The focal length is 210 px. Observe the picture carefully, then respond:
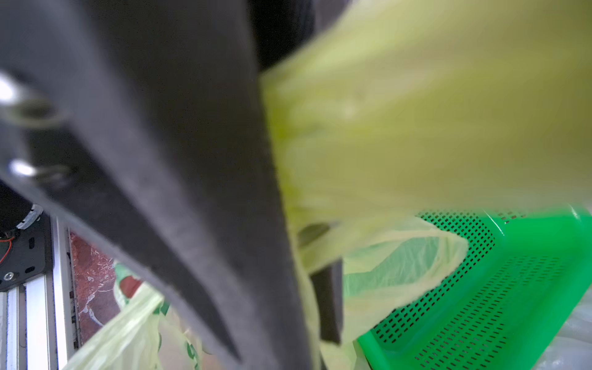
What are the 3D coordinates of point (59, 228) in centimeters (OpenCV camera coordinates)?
(-33.9, 5.9, 30.6)

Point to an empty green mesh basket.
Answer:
(512, 288)

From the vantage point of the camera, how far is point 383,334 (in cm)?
29.0

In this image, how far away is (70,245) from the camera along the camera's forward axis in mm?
301

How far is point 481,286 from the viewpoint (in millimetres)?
321

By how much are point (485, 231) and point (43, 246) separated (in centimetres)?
69.7

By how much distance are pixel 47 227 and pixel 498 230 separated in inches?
28.72

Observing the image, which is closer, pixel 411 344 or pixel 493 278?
pixel 411 344

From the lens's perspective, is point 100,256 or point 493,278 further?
point 493,278

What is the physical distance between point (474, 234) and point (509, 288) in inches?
3.59

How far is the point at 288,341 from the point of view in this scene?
0.05 metres

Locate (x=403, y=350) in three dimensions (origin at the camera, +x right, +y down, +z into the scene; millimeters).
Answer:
(156, 208, 282)

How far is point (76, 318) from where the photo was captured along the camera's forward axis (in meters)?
0.27

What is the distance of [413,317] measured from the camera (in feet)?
0.99

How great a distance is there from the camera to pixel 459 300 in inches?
12.43

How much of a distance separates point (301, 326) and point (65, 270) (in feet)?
1.31

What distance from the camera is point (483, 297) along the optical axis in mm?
301

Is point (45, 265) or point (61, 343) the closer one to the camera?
point (61, 343)
